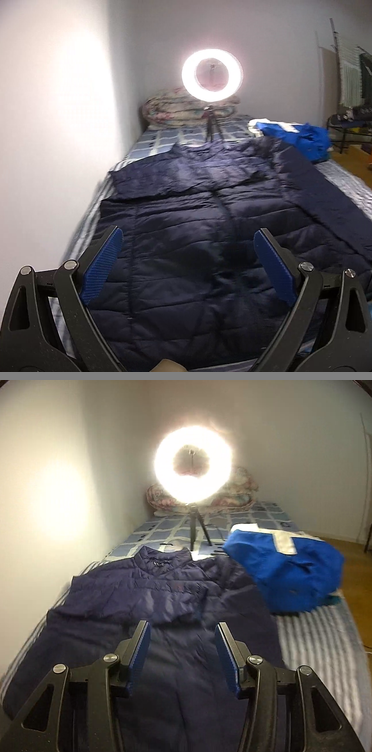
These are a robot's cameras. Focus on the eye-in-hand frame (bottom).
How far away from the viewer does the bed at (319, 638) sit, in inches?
11.2

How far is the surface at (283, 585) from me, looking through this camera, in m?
0.347

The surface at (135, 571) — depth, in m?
0.577

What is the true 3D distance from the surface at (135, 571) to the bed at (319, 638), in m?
0.570

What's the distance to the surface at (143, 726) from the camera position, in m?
0.192

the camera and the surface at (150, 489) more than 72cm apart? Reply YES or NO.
YES

